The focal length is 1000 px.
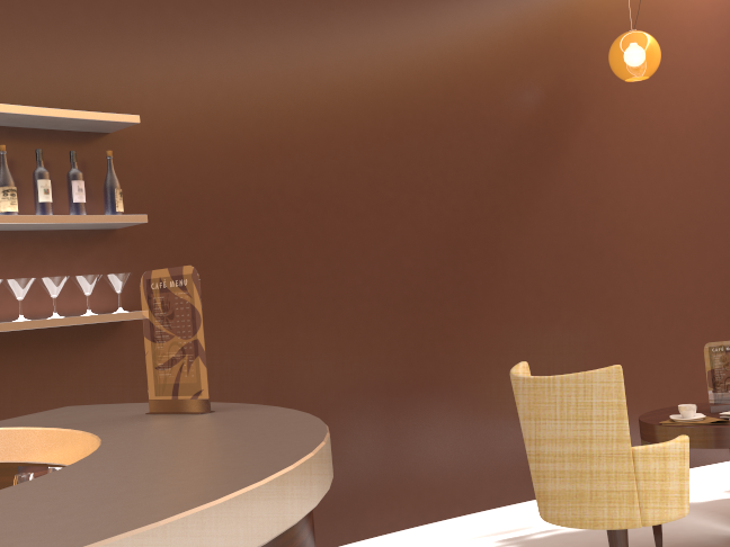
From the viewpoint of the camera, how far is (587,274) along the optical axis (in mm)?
6171

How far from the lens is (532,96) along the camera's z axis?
6.09 meters

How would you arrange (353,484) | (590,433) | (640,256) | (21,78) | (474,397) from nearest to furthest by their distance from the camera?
(590,433), (21,78), (353,484), (474,397), (640,256)

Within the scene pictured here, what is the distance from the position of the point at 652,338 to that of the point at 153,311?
420 centimetres

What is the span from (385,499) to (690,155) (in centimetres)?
305

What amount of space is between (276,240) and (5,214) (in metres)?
1.48

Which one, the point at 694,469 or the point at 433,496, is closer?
the point at 433,496

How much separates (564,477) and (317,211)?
1.99 metres

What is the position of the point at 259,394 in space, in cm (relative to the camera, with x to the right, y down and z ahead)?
(-53, 61, 505)

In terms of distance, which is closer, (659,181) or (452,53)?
(452,53)

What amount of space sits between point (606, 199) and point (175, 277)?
400 cm

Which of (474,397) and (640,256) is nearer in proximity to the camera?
(474,397)

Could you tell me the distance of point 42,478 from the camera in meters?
1.88

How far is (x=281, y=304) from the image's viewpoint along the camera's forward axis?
5.16 m

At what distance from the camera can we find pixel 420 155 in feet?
18.7

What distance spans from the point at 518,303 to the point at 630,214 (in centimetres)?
103

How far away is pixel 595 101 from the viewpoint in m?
6.27

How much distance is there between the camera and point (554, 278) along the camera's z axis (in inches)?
239

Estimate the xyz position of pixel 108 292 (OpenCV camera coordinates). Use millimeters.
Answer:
(-1157, 82, 4562)

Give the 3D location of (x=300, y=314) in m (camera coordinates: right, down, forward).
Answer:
(-0.34, 0.21, 5.22)

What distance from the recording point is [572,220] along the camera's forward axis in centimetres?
615

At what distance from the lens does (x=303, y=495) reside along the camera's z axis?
5.89 ft

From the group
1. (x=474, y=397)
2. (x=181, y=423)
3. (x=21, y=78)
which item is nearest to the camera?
(x=181, y=423)
